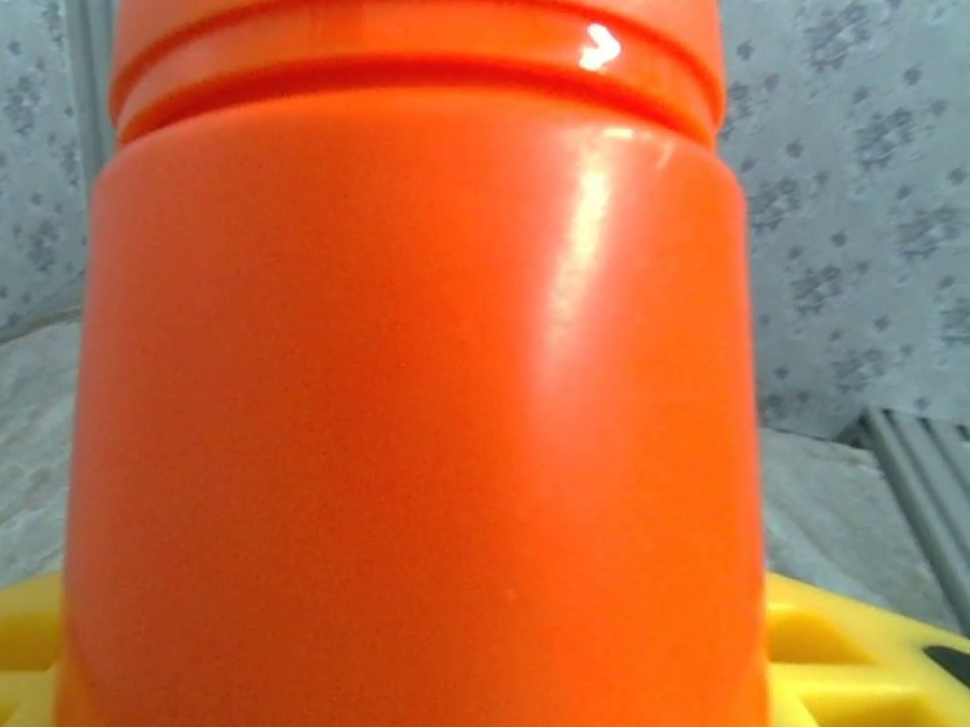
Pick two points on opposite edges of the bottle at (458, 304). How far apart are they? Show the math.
True size: about 5.4 cm
Edges: (88, 304), (746, 304)
Size in the image = 746 - 88 = 658 px
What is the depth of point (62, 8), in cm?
61.2
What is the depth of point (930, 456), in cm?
57.2
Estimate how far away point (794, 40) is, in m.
0.52
